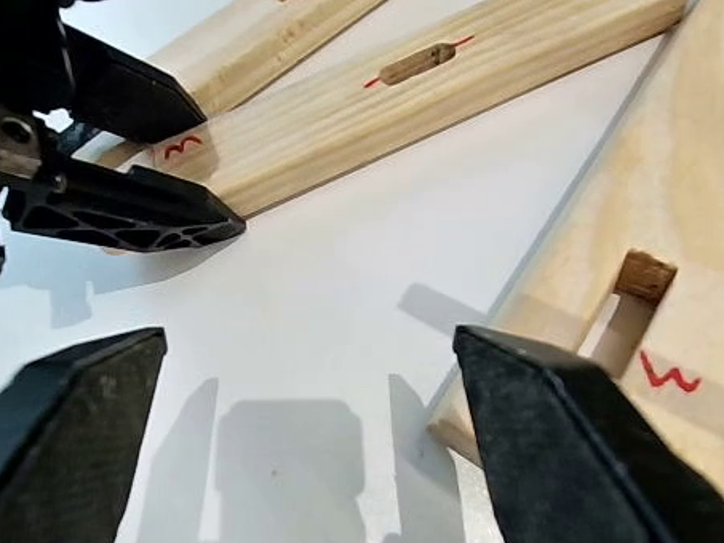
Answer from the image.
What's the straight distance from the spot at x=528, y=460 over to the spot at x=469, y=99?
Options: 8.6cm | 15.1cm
15.1cm
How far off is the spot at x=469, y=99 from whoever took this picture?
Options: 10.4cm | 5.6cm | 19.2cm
19.2cm
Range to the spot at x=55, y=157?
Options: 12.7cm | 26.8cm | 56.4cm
12.7cm
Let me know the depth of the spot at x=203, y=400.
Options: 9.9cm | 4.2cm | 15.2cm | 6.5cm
15.2cm
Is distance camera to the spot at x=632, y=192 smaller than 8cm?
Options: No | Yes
No
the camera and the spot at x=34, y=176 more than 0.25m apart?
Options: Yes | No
No
